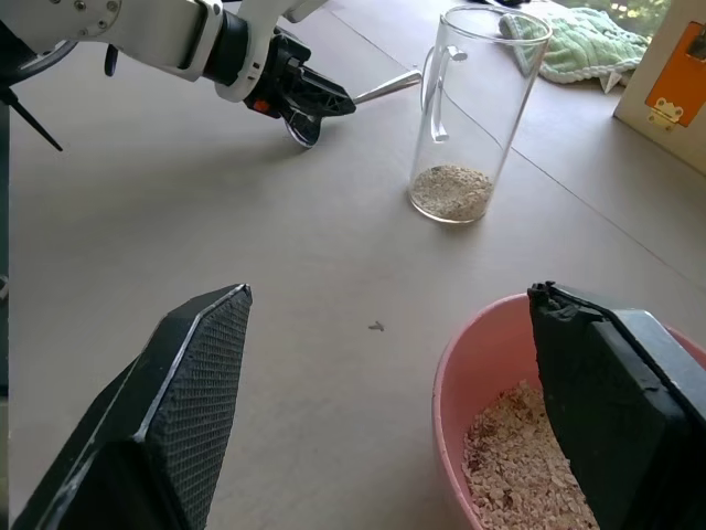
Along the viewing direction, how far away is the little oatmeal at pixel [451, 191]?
~29.1 cm
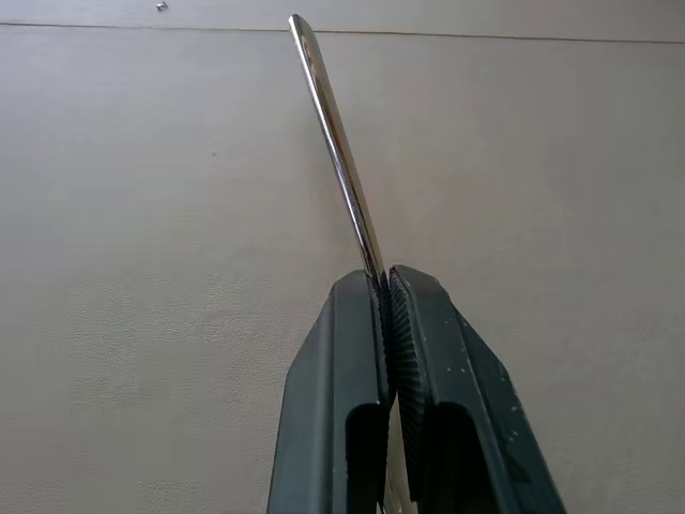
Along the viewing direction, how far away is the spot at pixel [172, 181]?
~13.2 cm
